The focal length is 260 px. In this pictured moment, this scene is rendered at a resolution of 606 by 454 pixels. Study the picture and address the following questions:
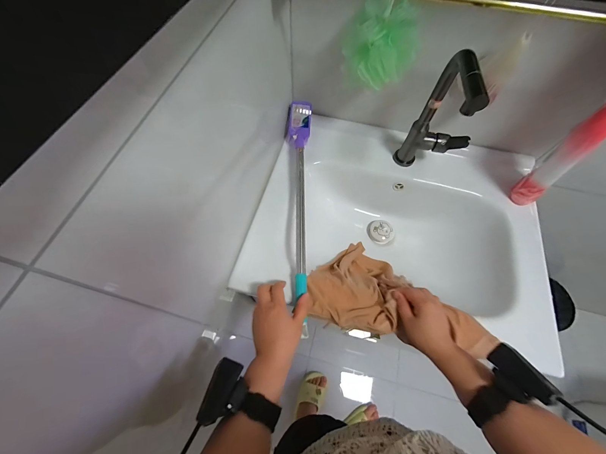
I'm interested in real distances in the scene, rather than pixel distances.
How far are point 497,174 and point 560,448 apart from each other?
0.585 meters

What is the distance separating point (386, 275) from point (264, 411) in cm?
39.1

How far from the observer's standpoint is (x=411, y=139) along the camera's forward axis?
579mm

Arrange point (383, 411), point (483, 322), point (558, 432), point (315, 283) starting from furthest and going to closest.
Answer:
point (383, 411)
point (483, 322)
point (315, 283)
point (558, 432)

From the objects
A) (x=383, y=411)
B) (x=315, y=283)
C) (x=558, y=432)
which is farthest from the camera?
(x=383, y=411)

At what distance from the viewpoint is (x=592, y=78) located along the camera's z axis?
0.481m

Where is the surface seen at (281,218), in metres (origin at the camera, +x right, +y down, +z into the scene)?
(-0.049, -0.020, 0.567)

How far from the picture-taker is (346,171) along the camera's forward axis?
66.7cm

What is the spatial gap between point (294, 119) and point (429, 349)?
1.838 ft

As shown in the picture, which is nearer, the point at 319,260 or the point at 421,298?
the point at 421,298

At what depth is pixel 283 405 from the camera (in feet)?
3.841

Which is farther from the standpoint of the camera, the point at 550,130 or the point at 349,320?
the point at 550,130

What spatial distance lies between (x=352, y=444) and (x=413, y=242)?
0.502 m

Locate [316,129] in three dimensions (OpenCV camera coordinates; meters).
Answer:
(0.035, -0.256, 0.672)

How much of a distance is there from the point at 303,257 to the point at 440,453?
32.6 centimetres

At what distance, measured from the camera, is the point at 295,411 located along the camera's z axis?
1.149 metres

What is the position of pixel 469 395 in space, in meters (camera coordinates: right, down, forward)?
(0.225, 0.228, 0.348)

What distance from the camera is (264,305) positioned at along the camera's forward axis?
0.426 meters

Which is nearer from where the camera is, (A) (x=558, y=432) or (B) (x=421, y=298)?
(A) (x=558, y=432)

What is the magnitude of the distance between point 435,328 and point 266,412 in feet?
0.904

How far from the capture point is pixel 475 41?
1.590 ft

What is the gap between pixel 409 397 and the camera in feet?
3.860

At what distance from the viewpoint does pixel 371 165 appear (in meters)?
0.668
